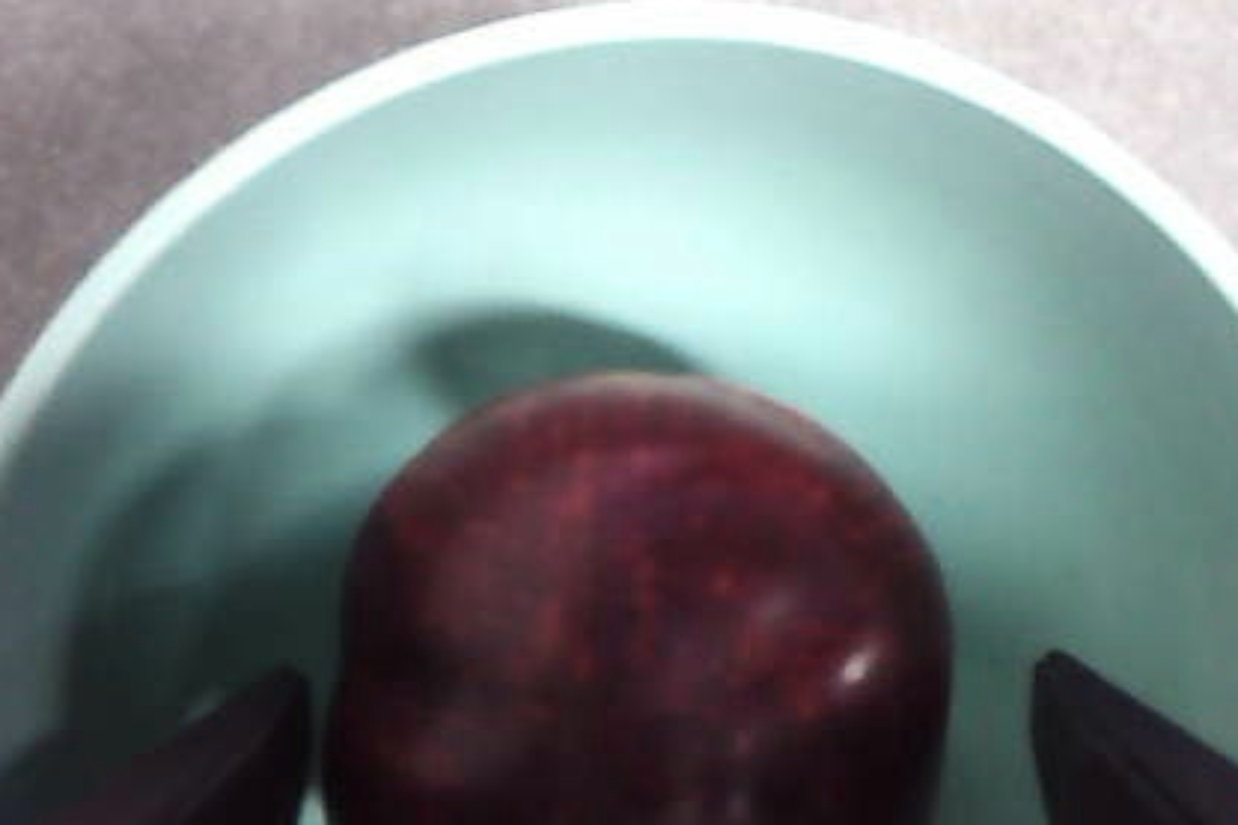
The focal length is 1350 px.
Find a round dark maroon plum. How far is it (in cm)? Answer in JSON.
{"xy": [635, 716], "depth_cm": 10.3}
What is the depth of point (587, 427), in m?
0.115
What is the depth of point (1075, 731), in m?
0.109
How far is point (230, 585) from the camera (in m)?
0.144
